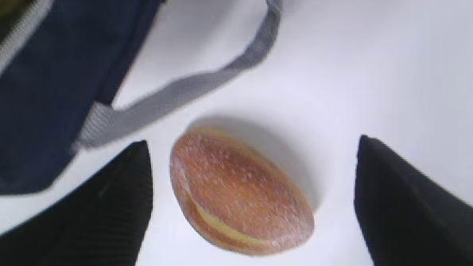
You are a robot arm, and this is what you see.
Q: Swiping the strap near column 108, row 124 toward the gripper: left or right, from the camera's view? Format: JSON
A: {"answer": "right"}
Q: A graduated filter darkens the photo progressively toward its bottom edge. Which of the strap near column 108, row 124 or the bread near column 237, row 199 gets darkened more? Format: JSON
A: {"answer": "the bread"}
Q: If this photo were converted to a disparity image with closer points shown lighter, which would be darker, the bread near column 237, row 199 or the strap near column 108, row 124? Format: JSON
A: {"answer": "the bread"}
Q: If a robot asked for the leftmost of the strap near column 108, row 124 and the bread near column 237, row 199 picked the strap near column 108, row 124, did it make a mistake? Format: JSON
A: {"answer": "no"}
